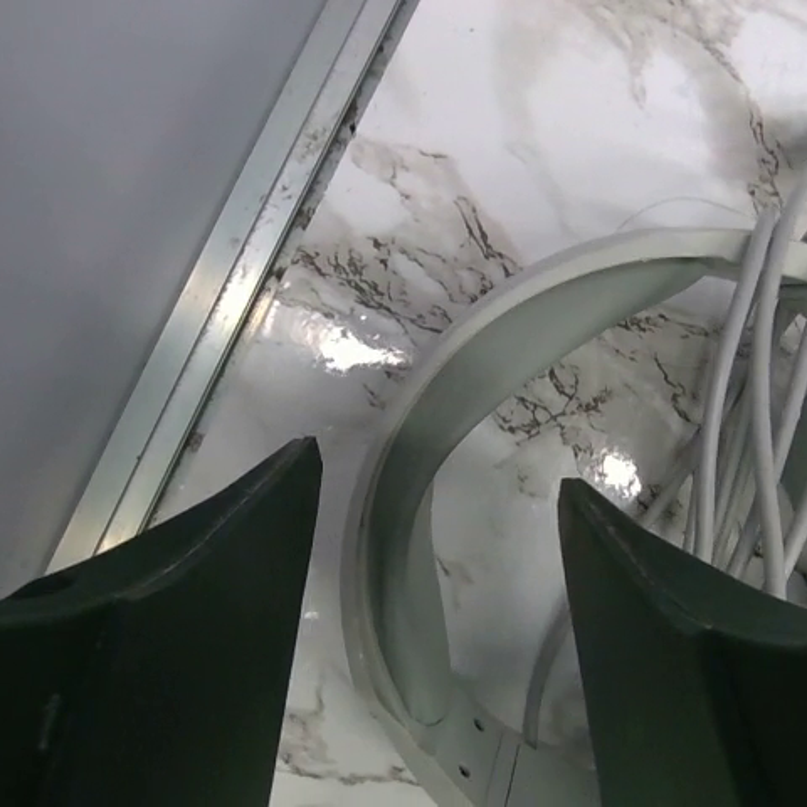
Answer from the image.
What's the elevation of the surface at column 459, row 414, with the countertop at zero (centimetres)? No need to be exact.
4

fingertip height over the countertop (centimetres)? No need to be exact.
6

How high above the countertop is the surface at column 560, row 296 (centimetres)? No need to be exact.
5

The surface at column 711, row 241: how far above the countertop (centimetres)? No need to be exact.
6

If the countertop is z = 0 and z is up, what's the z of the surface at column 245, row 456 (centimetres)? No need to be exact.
0

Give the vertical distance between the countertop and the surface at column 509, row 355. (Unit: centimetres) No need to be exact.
5

